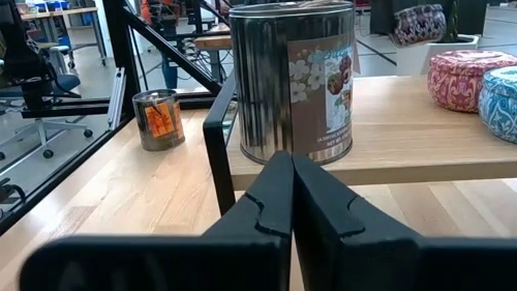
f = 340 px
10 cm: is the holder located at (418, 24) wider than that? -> Nope
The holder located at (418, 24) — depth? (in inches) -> 15.0 in
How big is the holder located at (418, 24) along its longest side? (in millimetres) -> 59 mm
